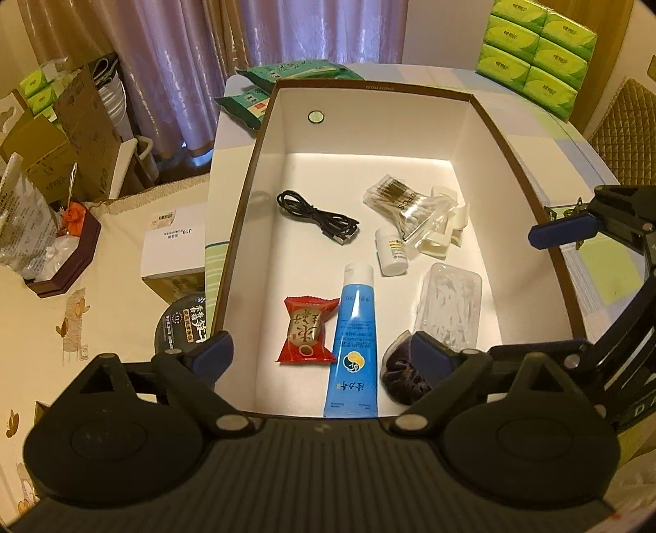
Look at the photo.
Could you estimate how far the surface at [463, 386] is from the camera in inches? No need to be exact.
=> 3 in.
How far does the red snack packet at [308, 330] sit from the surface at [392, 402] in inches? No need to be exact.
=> 4 in.
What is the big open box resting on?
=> It is resting on a table covered with a pale checked cloth.
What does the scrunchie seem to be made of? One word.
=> Fabric
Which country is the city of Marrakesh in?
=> Marrakesh is in Morocco.
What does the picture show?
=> A black gripper is held over an open white-lined box containing a blue tube, a red snack packet, a black cable, a small white bottle and a few other small items.
